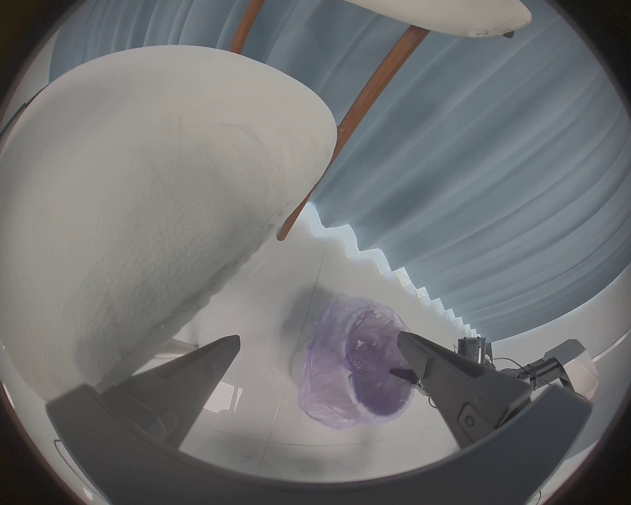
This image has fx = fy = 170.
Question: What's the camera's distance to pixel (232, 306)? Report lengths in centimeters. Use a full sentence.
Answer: Seen from the camera, pixel (232, 306) lies at a depth of 42.2 centimeters.

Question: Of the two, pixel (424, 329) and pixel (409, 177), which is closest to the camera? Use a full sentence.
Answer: Of pixel (424, 329) and pixel (409, 177), the one in front from the camera's view is pixel (409, 177).

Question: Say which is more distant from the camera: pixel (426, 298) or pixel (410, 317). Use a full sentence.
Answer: As for pixel (426, 298) and pixel (410, 317), the farther away is pixel (426, 298).

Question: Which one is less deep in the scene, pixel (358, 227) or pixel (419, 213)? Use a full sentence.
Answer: The nearer to the camera, of pixel (358, 227) and pixel (419, 213), is pixel (419, 213).

